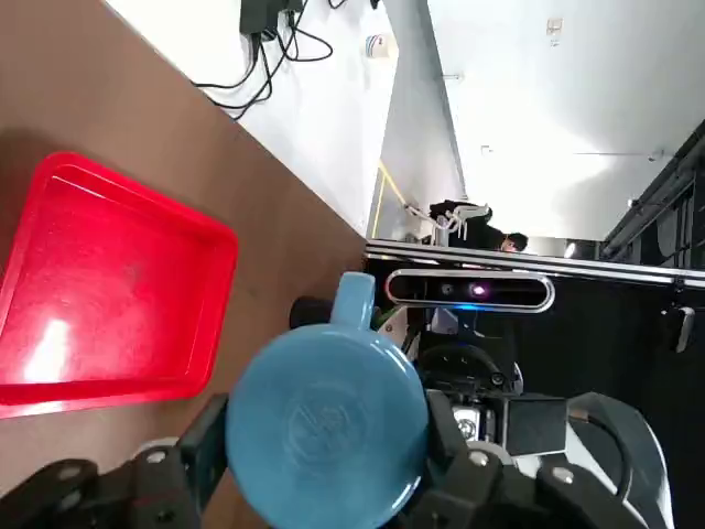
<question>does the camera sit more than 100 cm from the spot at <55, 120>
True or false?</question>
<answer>False</answer>
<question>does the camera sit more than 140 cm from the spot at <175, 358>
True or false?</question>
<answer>False</answer>
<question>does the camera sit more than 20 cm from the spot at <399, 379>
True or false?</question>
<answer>False</answer>
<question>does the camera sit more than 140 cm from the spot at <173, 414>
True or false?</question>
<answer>False</answer>
